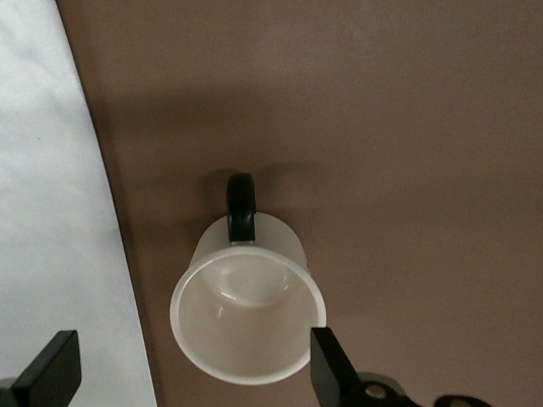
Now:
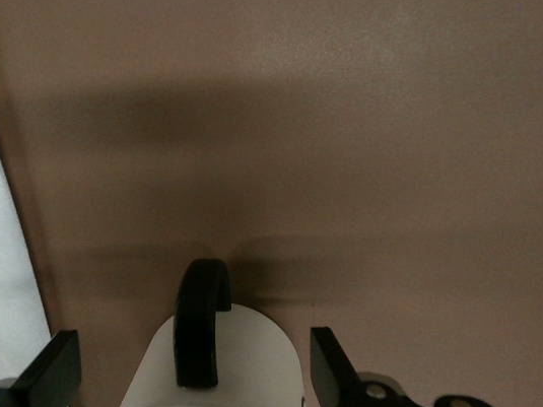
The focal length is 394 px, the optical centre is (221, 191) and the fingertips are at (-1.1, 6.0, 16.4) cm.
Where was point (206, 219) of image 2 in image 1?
[238, 152]
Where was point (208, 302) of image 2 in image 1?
[247, 193]
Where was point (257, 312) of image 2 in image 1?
[273, 217]
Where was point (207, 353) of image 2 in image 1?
[249, 219]
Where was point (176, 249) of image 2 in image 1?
[216, 174]
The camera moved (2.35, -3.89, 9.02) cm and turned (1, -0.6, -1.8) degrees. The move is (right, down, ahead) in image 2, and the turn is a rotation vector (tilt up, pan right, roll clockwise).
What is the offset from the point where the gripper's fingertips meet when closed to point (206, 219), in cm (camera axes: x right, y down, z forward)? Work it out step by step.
Same point in image 1: (238, 152)
Lens distortion: small
With the camera's turn undone = (238, 152) rotated by (-1, 0.6, 1.8) degrees = (243, 160)
Disparity in y = 160 − 219 = -59 px
Pixels from centre = 160 − 191 = -31 px
Depth = (focal length × move down − pixels from centre × move ahead) ÷ disparity = (394 × (-3.89) − (-31) × 9.02) ÷ (-59) = (-1532.66 − (-279.62)) ÷ (-59) = -1253.04 ÷ (-59) = 21.2 cm
Right of the camera = (x − centre x) × depth ÷ focal length = (206 − 221) × 21.2 ÷ 394 = -0.8 cm
Down from the camera = (y − centre y) × depth ÷ focal length = (219 − 191) × 21.2 ÷ 394 = 1.5 cm
Offset = (right, down, depth) − fingertips = (-0.8, 1.5, 21.2) − (-1.1, 6.0, 16.4) = (0.3, -4.5, 4.8) cm
Would closing now pinch that exact spot? no
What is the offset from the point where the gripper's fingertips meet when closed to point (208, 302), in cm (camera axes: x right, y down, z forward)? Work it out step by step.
Same point in image 1: (247, 193)
Lens distortion: small
With the camera's turn undone = (247, 193) rotated by (-1, 0.6, 1.8) degrees = (251, 201)
Disparity in y = 201 − 302 = -101 px
Pixels from centre = 201 − 191 = 10 px
Depth = (focal length × move down − pixels from centre × move ahead) ÷ disparity = (394 × (-3.89) − 10 × 9.02) ÷ (-101) = (-1532.66 − 90.2) ÷ (-101) = -1622.86 ÷ (-101) = 16.1 cm
Right of the camera = (x − centre x) × depth ÷ focal length = (208 − 221) × 16.1 ÷ 394 = -0.5 cm
Down from the camera = (y − centre y) × depth ÷ focal length = (302 − 191) × 16.1 ÷ 394 = 4.5 cm
Offset = (right, down, depth) − fingertips = (-0.5, 4.5, 16.1) − (-1.1, 6.0, 16.4) = (0.6, -1.5, -0.3) cm
Would closing now pinch that exact spot? maybe
